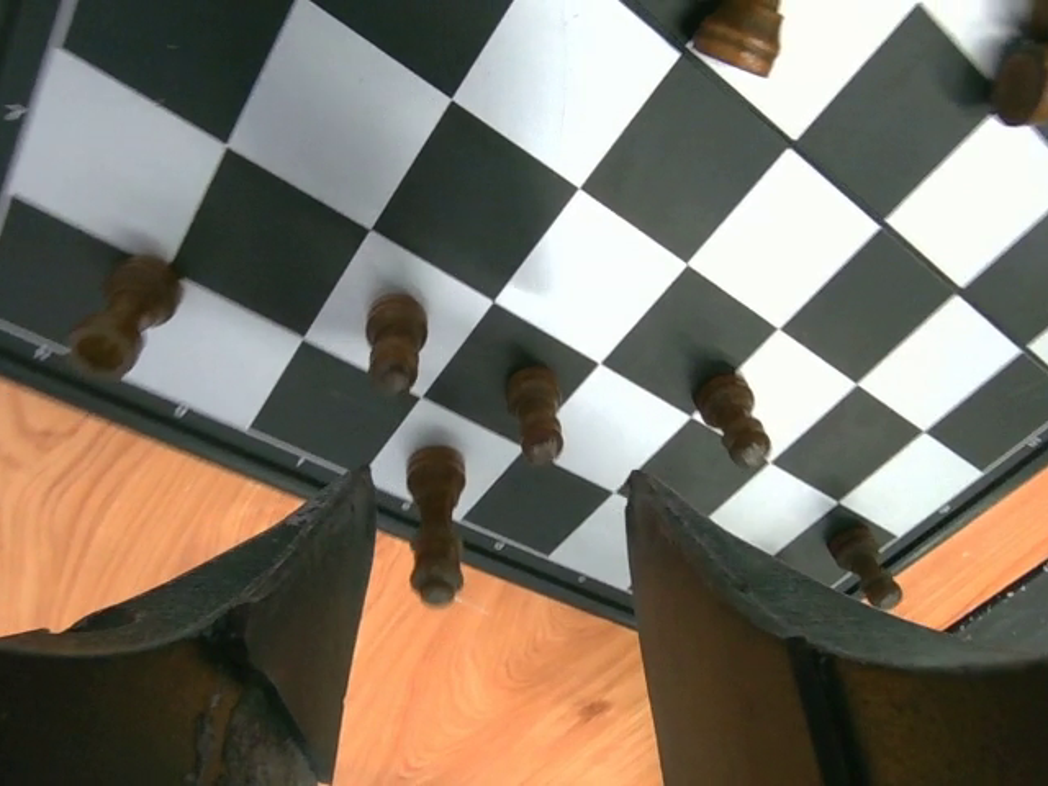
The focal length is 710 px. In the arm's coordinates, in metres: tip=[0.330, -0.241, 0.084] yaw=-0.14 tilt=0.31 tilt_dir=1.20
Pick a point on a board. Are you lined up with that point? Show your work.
Board: pixel (655, 220)
Where the gripper would land: (487, 359)
Gap right in the picture ≈ 0.041 m
Gap up in the picture ≈ 0.039 m
Picture right, in the arm's axes = (cos(yaw), sin(yaw)) = (cos(-0.14), sin(-0.14)) = (0.990, -0.140)
Picture up, in the arm's axes = (-sin(yaw), cos(yaw)) = (0.140, 0.990)
Move = gap right · picture right + gap up · picture up = 0.041 · (0.990, -0.140) + 0.039 · (0.140, 0.990) = (0.046, 0.033) m
Target = tip + move = (0.330, -0.241) + (0.046, 0.033) = (0.376, -0.208) m
Distance to move = √(0.046² + 0.033²) = 0.057 m
Lined up (within 0.02 m)? 0.057 ≥ 0.02, so no
